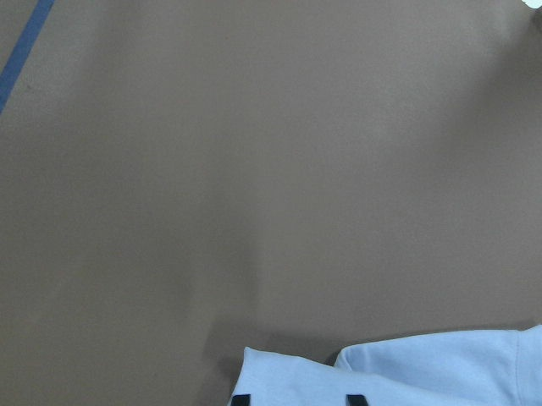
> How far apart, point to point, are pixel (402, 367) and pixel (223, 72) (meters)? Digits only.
0.219
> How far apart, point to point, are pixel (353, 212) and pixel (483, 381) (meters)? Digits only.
0.127
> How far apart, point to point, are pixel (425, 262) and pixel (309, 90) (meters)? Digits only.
0.140
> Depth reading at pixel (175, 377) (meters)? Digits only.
0.212
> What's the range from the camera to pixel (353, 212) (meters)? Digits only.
0.256
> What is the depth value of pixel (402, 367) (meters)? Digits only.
0.231
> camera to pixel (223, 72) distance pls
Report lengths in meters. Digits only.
0.267
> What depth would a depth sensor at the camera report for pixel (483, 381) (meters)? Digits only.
0.237
